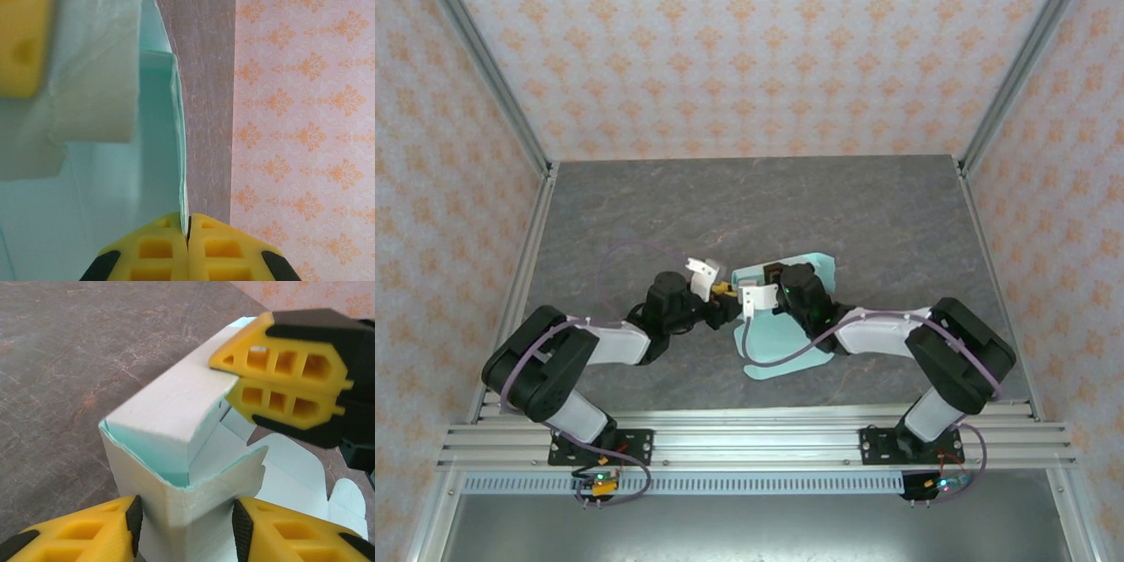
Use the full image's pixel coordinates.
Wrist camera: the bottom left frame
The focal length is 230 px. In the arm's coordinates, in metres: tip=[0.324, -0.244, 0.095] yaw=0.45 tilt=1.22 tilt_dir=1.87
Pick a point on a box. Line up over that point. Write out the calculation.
Box: at (164, 412)
Going straight down, the gripper lands at: (187, 507)
Error right in the image ≈ -0.019 m
Error up in the image ≈ 0.026 m
Image right, in the arm's axes = (cos(yaw), sin(yaw)) = (cos(0.45), sin(0.45)) = (0.900, 0.435)
Image up, in the arm's axes = (-sin(yaw), cos(yaw)) = (-0.435, 0.900)
Move = error right × image right + error up × image up = -0.019 × (0.900, 0.435) + 0.026 × (-0.435, 0.900) = (-0.028, 0.015) m
New position = tip + move = (0.324, -0.244) + (-0.028, 0.015) = (0.296, -0.229) m
Distance to move = √((-0.028)² + 0.015²) = 0.032 m
Lined up to begin with (within 0.02 m)? 0.032 ≥ 0.02, so no
